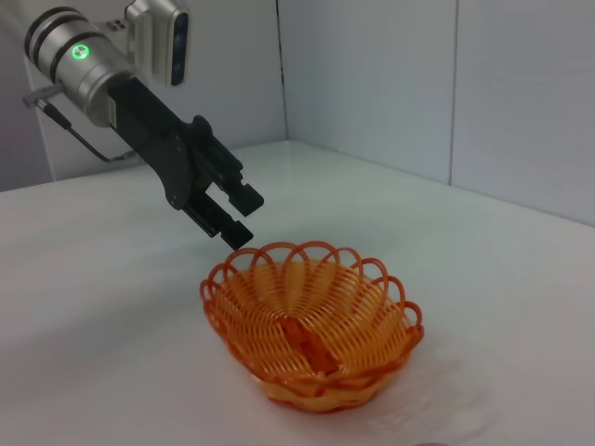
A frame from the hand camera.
<question>Measure the straight-line distance from pixel (309, 290) to pixel (412, 256). (Unit: m) Roughly is fine.</question>
<answer>0.13 metres</answer>
<question>Camera-to-pixel (412, 256) range in m? Roughly is fine.</question>
<answer>0.51 metres</answer>
<question>Say the depth of pixel (410, 114). (Unit: m) Roughly is fine.</question>
<answer>0.73 metres</answer>
<question>How much farther than pixel (376, 414) is pixel (339, 337) from the camera in m? Roughly is fine.</question>
<answer>0.06 metres</answer>
<question>how far behind pixel (309, 290), depth-wise, is pixel (128, 280) in m? Roughly is fine.</question>
<answer>0.07 metres</answer>
<question>Need depth of pixel (11, 320) from the camera. (Unit: m) Roughly is fine.</question>
<answer>0.44 metres</answer>
